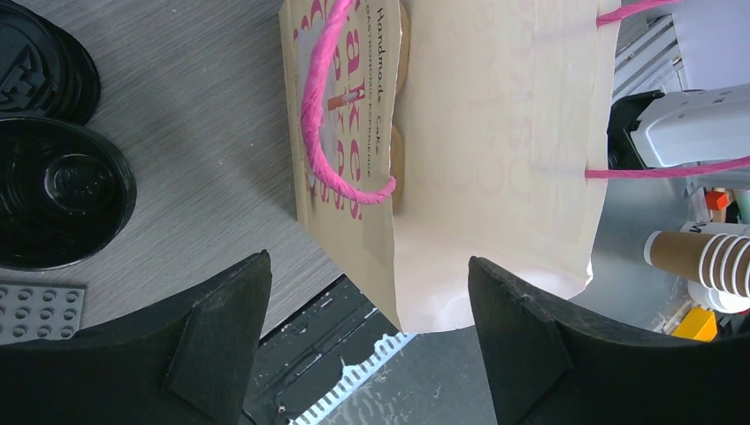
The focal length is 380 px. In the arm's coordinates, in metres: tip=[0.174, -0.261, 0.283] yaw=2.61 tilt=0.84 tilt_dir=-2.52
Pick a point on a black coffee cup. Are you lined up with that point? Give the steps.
Black coffee cup: at (66, 174)
Where the gripper would land if lowered vertically: (263, 202)
Offset right in the image ≈ -0.154 m
Offset up in the image ≈ 0.030 m
Image right, in the arm's axes = (cos(yaw), sin(yaw)) = (cos(2.61), sin(2.61)) = (-0.862, 0.507)
Image up, in the arm's axes = (-sin(yaw), cos(yaw)) = (-0.507, -0.862)
Move = offset right × image right + offset up × image up = -0.154 × (-0.862, 0.507) + 0.030 × (-0.507, -0.862) = (0.118, -0.104) m
New position = tip + move = (0.174, -0.261) + (0.118, -0.104) = (0.292, -0.365) m
Length of the move = √(0.118² + (-0.104)²) = 0.157 m
Lined up (within 0.02 m)? 0.157 ≥ 0.02, so no
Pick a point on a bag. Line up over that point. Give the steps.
Bag: at (501, 115)
Where the gripper would land if lowered vertically: (263, 202)
Offset right in the image ≈ 0.128 m
Offset up in the image ≈ 0.071 m
Image right, in the arm's axes = (cos(yaw), sin(yaw)) = (cos(2.61), sin(2.61)) = (-0.862, 0.507)
Image up, in the arm's axes = (-sin(yaw), cos(yaw)) = (-0.507, -0.862)
Move = offset right × image right + offset up × image up = 0.128 × (-0.862, 0.507) + 0.071 × (-0.507, -0.862) = (-0.146, 0.004) m
New position = tip + move = (0.174, -0.261) + (-0.146, 0.004) = (0.028, -0.257) m
Length of the move = √((-0.146)² + 0.004²) = 0.146 m
Lined up to begin with (within 0.02 m)? 0.146 ≥ 0.02, so no
